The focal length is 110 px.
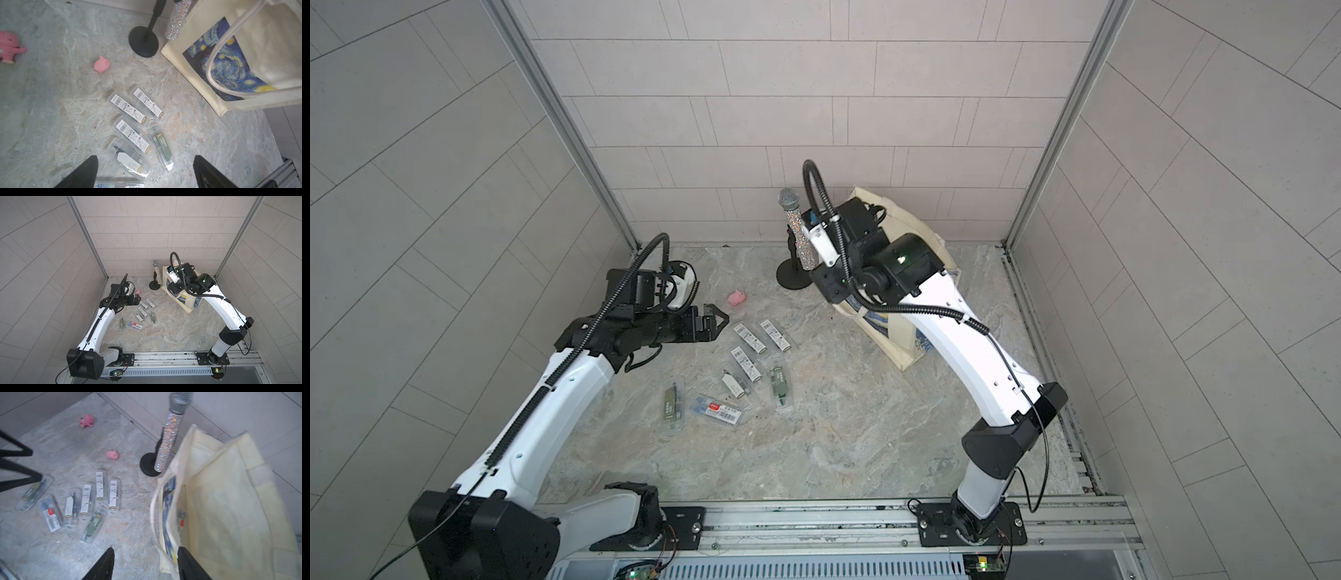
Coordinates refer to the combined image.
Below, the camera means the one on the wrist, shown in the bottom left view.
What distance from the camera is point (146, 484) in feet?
1.58

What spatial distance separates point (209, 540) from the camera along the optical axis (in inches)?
13.40

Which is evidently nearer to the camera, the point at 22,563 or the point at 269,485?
the point at 269,485

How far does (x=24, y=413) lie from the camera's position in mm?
459

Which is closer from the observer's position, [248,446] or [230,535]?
[248,446]

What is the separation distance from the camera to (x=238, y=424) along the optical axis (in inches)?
13.01

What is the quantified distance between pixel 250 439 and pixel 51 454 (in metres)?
0.68

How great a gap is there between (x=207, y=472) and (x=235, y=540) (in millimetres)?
192

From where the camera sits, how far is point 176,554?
147 mm

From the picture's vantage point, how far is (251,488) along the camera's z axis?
9.26 inches

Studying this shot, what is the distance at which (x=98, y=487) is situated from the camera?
1.426 feet

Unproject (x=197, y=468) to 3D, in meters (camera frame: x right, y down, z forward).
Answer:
(0.154, -0.066, 0.320)

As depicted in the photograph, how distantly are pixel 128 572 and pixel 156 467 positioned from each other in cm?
36.5

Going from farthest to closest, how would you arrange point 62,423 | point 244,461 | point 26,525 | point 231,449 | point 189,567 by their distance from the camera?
point 62,423
point 26,525
point 231,449
point 244,461
point 189,567

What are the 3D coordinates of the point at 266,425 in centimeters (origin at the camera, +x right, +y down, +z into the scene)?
(33.7, -17.3, 29.6)

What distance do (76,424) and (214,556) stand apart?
758mm

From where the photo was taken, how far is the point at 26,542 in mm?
353
